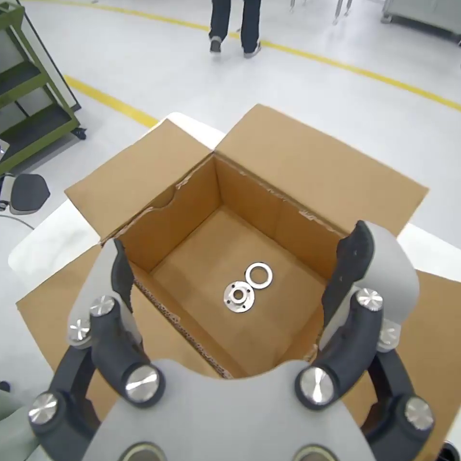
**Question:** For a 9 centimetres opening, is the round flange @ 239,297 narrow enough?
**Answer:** Yes.

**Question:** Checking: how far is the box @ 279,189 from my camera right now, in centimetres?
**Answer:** 35.1 centimetres, roughly.

